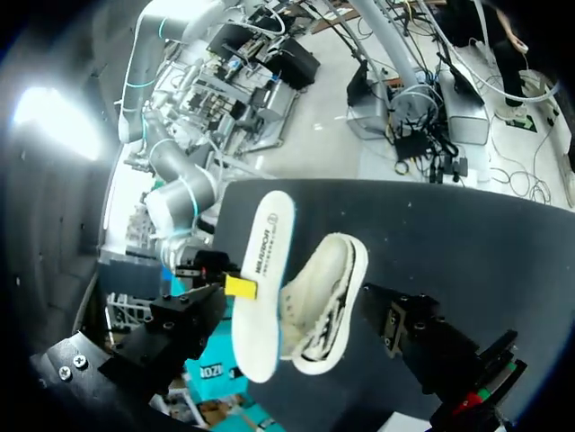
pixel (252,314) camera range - 20 centimetres
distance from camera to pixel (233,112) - 201 centimetres
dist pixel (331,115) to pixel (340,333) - 162 centimetres
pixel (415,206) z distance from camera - 25 centimetres
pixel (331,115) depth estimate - 143 centimetres
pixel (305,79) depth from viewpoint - 166 centimetres
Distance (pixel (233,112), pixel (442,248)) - 247 centimetres
